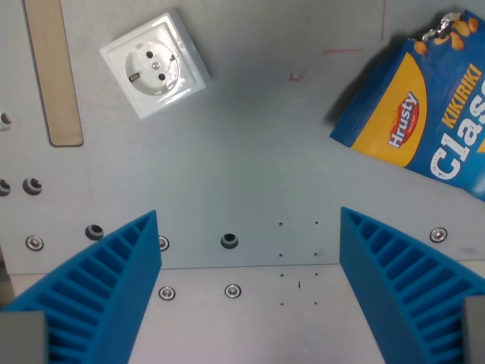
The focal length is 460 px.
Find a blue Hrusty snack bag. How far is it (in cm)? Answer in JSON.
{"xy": [425, 105], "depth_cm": 42.1}
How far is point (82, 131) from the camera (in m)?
0.489
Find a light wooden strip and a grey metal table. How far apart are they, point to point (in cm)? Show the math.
Light wooden strip: at (54, 67), depth ≈ 46.0 cm
Grey metal table: at (258, 136), depth ≈ 49.2 cm
Gap across the image ≈ 21.3 cm
Depth gap = 49.2 - 46.0 = 3.2 cm
Straight-line distance = √(gap across the image² + depth gap²) = √(21.3² + 3.2²) = 21.5 cm
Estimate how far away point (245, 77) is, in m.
0.464
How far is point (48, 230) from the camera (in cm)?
54.3
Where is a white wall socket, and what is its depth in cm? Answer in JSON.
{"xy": [155, 64], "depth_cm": 41.4}
